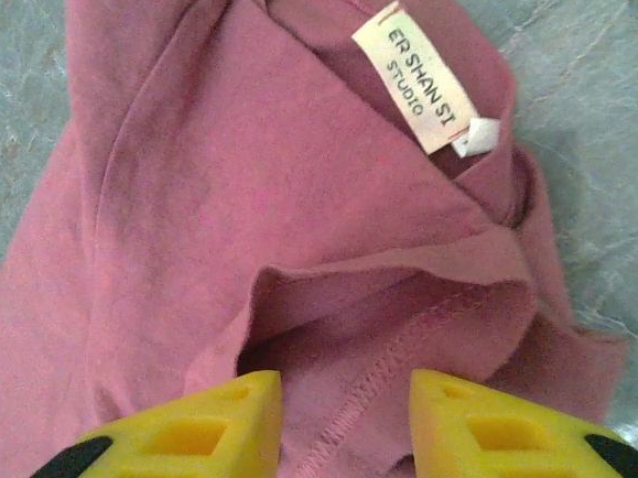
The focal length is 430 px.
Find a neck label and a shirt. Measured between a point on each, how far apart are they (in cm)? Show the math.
Neck label: pixel (419, 77), depth ≈ 11.9 cm
Shirt: pixel (208, 187), depth ≈ 14.9 cm
Offset across the image ≈ 7.3 cm
Depth offset = 14.9 - 11.9 = 3.0 cm
Total distance = √(offset across the image² + depth offset²) = √(7.3² + 3.0²) = 7.9 cm
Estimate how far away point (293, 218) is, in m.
0.14
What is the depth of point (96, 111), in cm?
13.7
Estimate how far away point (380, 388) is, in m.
0.10
